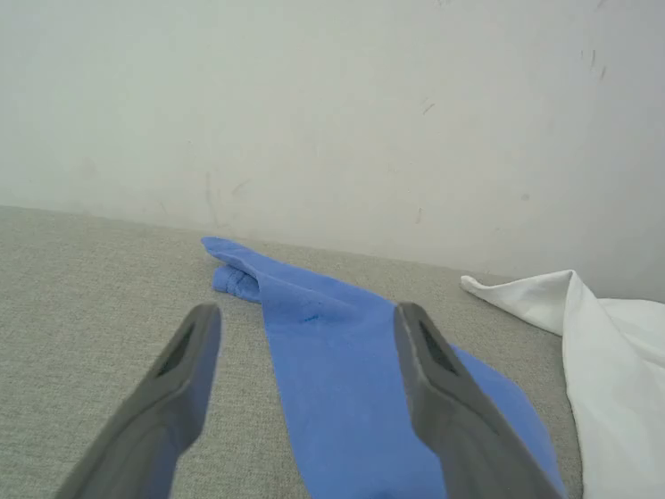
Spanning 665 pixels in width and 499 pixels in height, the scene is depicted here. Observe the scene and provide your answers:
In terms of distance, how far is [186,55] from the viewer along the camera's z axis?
450 mm

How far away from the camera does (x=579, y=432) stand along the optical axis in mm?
241

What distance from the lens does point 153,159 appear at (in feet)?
1.691

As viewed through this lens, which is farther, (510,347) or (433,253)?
(433,253)

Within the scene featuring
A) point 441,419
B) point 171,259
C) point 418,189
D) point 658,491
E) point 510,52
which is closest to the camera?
point 441,419

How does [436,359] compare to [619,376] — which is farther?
[619,376]

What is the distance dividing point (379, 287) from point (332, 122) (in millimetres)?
220

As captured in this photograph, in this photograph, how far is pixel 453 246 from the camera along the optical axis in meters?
0.580

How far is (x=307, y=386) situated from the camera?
233 millimetres

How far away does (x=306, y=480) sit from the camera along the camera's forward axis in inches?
7.39

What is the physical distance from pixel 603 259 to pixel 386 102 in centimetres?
37.8

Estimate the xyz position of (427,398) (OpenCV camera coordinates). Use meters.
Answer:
(0.016, 0.026, 0.077)

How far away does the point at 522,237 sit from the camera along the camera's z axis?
57.6 centimetres

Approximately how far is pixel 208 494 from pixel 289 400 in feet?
0.196

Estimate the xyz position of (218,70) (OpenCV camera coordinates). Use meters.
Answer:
(-0.120, -0.188, 0.458)

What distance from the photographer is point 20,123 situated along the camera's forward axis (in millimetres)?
488

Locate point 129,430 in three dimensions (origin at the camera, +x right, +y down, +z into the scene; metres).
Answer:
(-0.032, 0.028, 0.067)

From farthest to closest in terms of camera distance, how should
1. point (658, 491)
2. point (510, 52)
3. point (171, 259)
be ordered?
point (510, 52), point (171, 259), point (658, 491)

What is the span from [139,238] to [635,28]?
1.714ft

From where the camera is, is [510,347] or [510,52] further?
[510,52]

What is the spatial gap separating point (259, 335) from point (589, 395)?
8.04 inches

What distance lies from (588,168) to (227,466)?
523mm

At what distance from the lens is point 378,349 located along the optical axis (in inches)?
10.36
